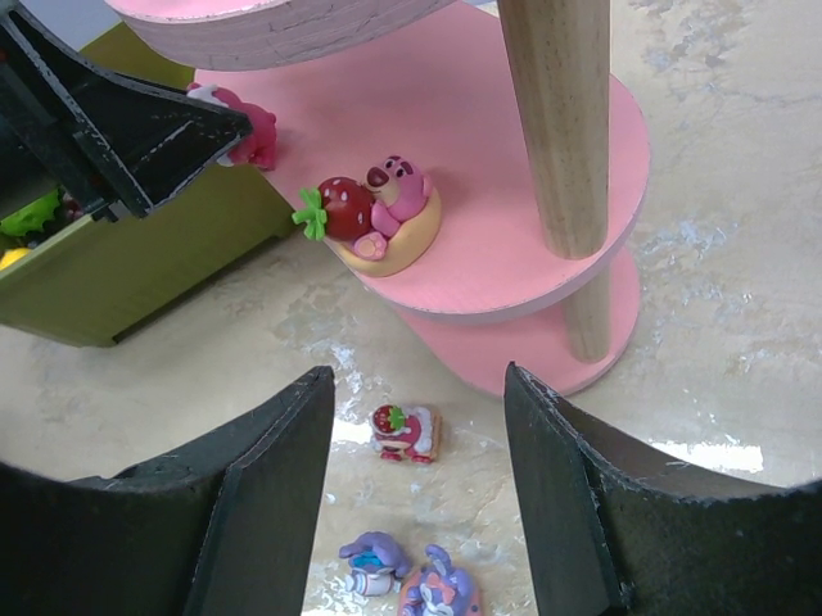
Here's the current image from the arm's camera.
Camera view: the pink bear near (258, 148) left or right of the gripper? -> left
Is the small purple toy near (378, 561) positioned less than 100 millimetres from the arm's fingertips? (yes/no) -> no
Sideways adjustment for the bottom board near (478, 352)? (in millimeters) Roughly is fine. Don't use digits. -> right forty-eight millimetres
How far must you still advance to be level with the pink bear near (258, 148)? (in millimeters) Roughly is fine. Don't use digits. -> two hundred three millimetres
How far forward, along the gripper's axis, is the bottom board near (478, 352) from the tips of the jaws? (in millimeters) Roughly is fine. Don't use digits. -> one hundred sixty millimetres
